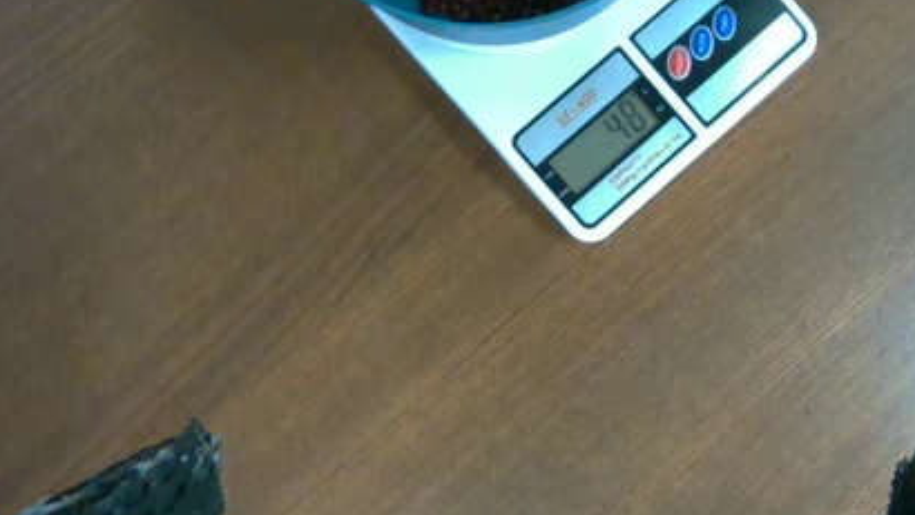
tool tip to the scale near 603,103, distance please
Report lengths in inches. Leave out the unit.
10.1
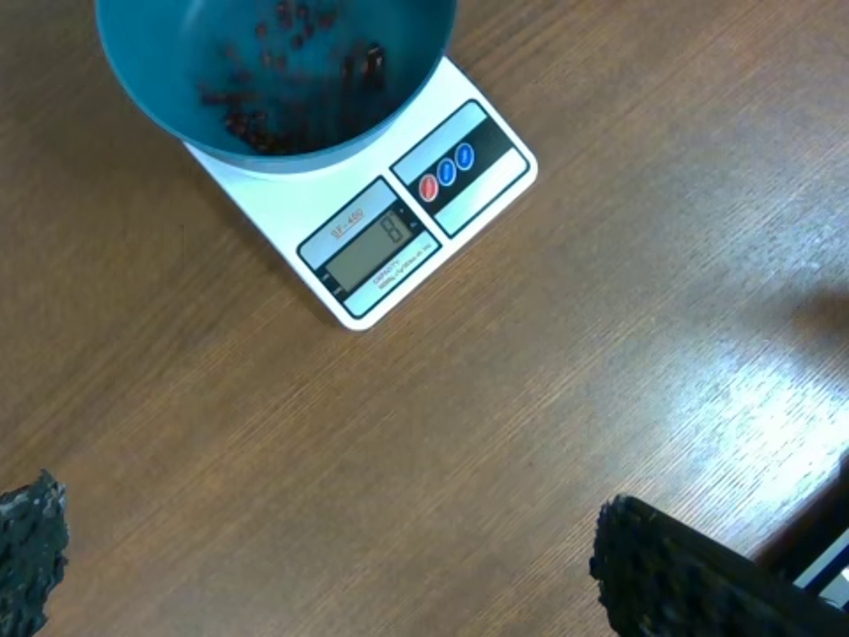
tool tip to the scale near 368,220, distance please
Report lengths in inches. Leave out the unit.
10.1
